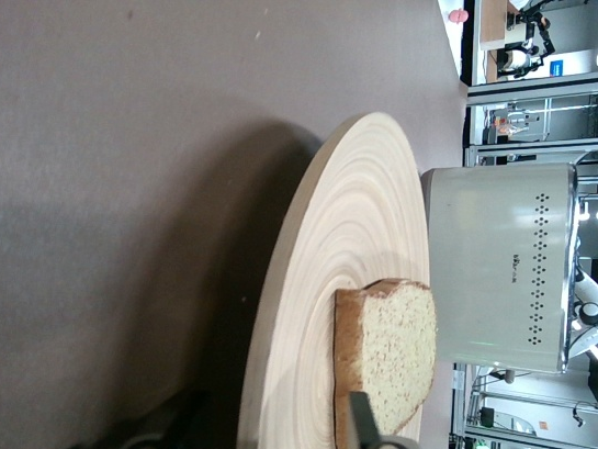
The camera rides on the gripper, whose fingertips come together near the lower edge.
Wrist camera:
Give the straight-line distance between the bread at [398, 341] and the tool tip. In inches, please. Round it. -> ~5 inches.
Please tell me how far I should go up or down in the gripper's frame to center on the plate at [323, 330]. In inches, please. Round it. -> Up: 1 inch.
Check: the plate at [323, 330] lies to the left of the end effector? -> No.
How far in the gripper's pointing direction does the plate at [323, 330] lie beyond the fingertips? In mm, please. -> ~43 millimetres.
